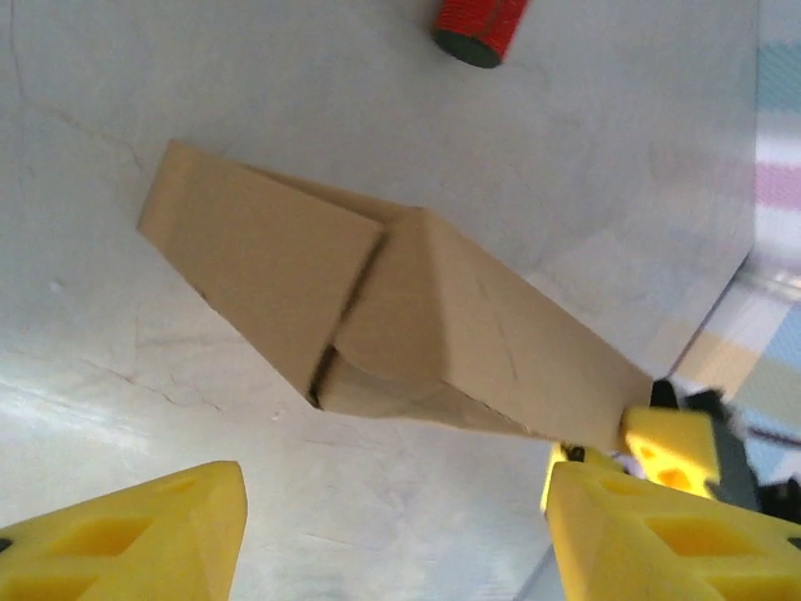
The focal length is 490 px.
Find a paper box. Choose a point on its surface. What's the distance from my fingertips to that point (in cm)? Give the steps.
Where the fingertips would meet: pixel (397, 488), depth ≈ 9.3 cm
Paper box: pixel (377, 307), depth ≈ 9.9 cm
Forward = object depth − fingertip depth = 9.9 − 9.3 = 0.6 cm
Right of the fingertips ≈ -0.4 cm
Down from the fingertips ≈ -3.4 cm
Straight-line distance = √(forward² + right² + down²) = √(0.6² + (-0.4)² + (-3.4)²) = 3.5 cm
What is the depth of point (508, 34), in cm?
23.5
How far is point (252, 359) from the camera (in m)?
0.26
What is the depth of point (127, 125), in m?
0.18
